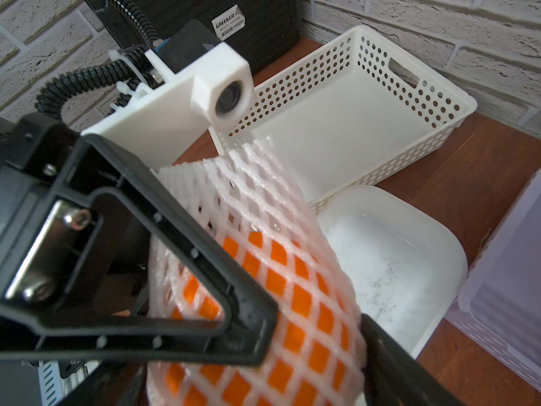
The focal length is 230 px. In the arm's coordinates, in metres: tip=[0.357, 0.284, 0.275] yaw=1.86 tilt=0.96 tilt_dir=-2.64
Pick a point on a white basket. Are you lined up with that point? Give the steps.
White basket: at (344, 121)
Spot straight below the gripper: (312, 324)
Error right in the picture ≈ 0.090 m
Error up in the picture ≈ 0.322 m
Picture right, in the arm's axes = (cos(yaw), sin(yaw)) = (cos(1.86), sin(1.86)) = (-0.285, 0.958)
Picture up, in the arm's axes = (-sin(yaw), cos(yaw)) = (-0.958, -0.285)
Move = error right · picture right + error up · picture up = 0.090 · (-0.285, 0.958) + 0.322 · (-0.958, -0.285) = (-0.334, -0.006) m
Goal = tip + move = (0.357, 0.284) + (-0.334, -0.006) = (0.023, 0.278) m
Distance to move = √((-0.334)² + (-0.006)²) = 0.334 m
Lined up (within 0.02 m)? 0.334 ≥ 0.02, so no
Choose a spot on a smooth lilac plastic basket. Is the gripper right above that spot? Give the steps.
Smooth lilac plastic basket: at (522, 308)
Spot straight below the gripper: (312, 324)
Error right in the picture ≈ 0.240 m
Error up in the picture ≈ 0.018 m
Picture right, in the arm's axes = (cos(yaw), sin(yaw)) = (cos(1.86), sin(1.86)) = (-0.285, 0.958)
Picture up, in the arm's axes = (-sin(yaw), cos(yaw)) = (-0.958, -0.285)
Move = error right · picture right + error up · picture up = 0.240 · (-0.285, 0.958) + 0.018 · (-0.958, -0.285) = (-0.086, 0.225) m
Goal = tip + move = (0.357, 0.284) + (-0.086, 0.225) = (0.271, 0.509) m
Distance to move = √((-0.086)² + 0.225²) = 0.241 m
Lined up (within 0.02 m)? 0.241 ≥ 0.02, so no
